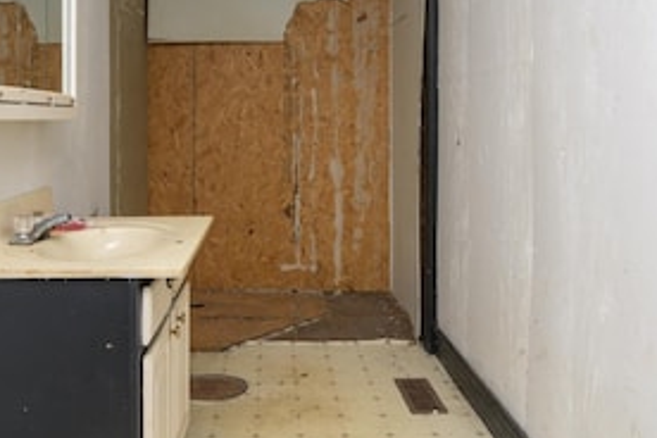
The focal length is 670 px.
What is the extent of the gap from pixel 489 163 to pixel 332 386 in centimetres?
124

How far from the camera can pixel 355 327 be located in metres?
3.92

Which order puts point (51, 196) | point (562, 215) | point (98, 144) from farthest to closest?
point (98, 144), point (51, 196), point (562, 215)

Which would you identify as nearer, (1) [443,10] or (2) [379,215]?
(1) [443,10]

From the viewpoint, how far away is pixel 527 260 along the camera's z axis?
2.23m

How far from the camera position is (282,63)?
14.6 feet

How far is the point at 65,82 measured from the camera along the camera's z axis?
7.33 ft

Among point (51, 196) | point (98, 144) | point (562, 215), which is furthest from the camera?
point (98, 144)

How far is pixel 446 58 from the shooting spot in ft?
10.6

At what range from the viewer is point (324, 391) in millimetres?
3045

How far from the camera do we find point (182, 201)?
4563 millimetres

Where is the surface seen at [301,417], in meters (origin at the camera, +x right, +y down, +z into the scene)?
(-0.12, 0.78, 2.79)

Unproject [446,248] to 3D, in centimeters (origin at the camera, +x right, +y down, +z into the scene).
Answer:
(57, 13, 331)

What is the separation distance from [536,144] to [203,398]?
5.74ft

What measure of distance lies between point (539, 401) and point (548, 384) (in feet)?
0.36

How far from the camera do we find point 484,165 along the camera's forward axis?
266 centimetres

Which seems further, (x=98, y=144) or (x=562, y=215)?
(x=98, y=144)

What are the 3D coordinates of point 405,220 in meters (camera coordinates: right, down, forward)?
(0.47, -0.01, 4.17)

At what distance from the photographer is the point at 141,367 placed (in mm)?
1617

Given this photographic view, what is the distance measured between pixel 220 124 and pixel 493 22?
2.47 metres

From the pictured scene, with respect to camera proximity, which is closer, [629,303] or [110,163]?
[629,303]

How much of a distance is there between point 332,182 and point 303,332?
118 cm

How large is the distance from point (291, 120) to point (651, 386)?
10.9 ft
